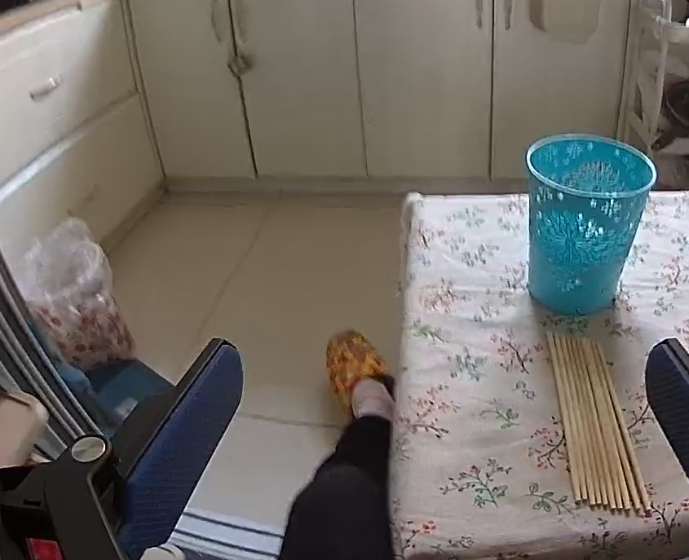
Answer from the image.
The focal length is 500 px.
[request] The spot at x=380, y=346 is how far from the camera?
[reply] 1092mm
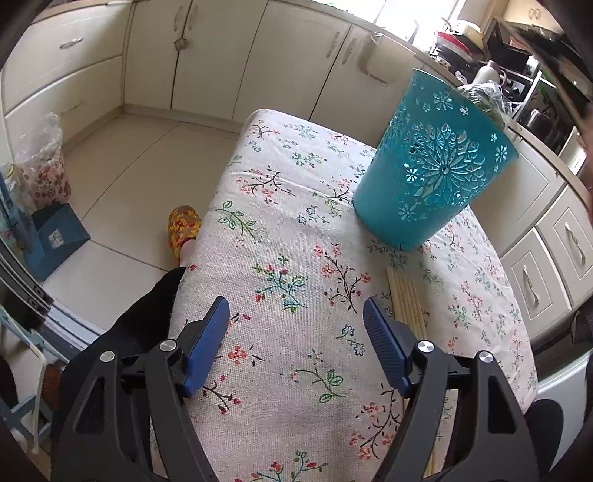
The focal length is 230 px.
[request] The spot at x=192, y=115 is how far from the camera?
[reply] 999mm
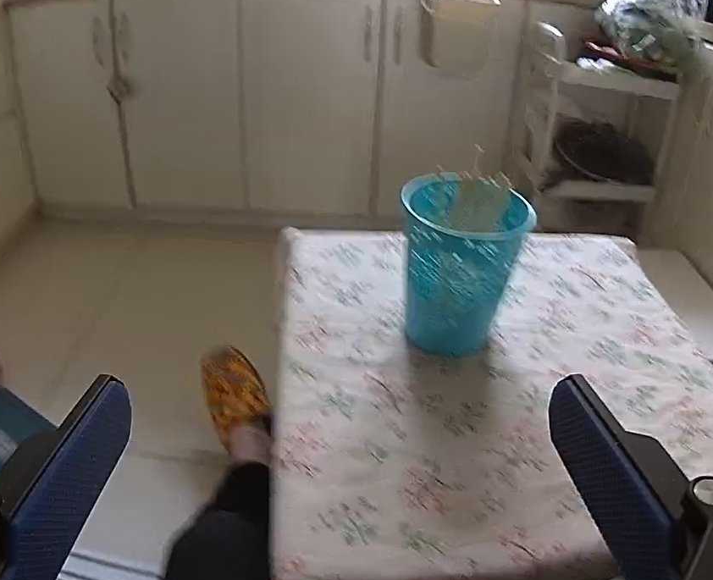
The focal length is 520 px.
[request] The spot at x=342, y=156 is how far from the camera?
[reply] 1425mm
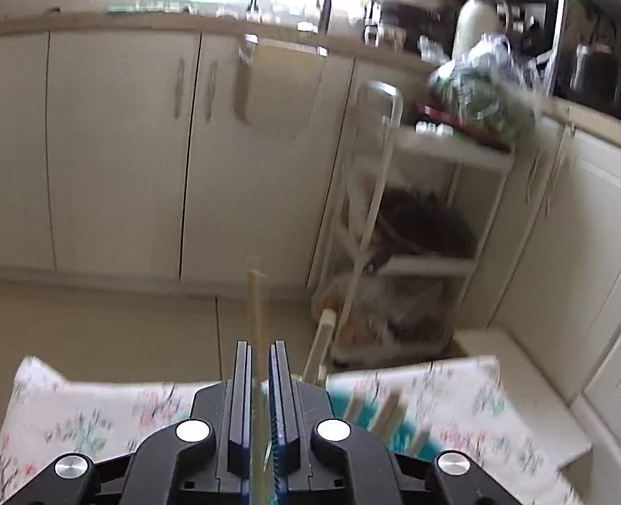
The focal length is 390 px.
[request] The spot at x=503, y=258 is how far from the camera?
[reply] 892mm
